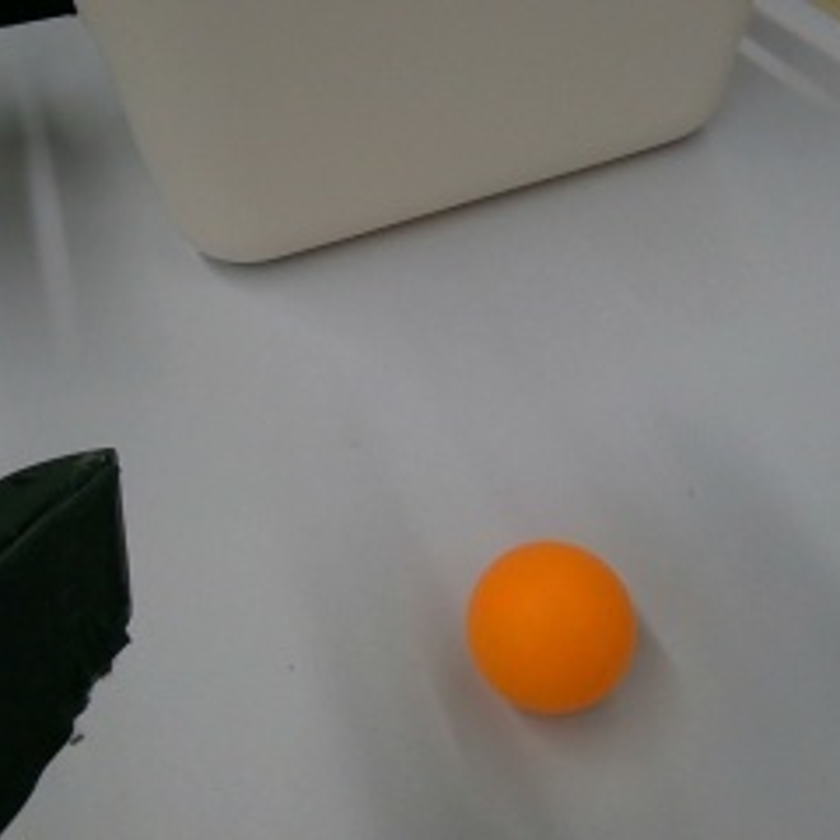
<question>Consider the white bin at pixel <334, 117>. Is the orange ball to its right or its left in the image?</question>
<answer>right</answer>
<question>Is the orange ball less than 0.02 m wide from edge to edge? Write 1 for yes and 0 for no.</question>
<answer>0</answer>
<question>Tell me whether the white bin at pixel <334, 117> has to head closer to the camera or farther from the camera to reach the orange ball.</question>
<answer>closer</answer>
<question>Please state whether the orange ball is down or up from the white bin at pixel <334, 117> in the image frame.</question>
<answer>down</answer>
